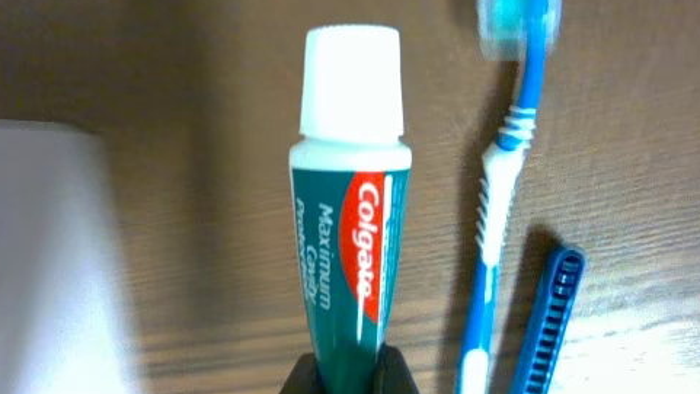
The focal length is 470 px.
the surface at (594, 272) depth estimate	171 mm
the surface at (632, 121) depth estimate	165 mm
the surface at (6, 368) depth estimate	175 mm
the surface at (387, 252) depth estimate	77 mm
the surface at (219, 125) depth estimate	166 mm
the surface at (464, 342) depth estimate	170 mm
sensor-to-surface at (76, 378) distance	176 mm
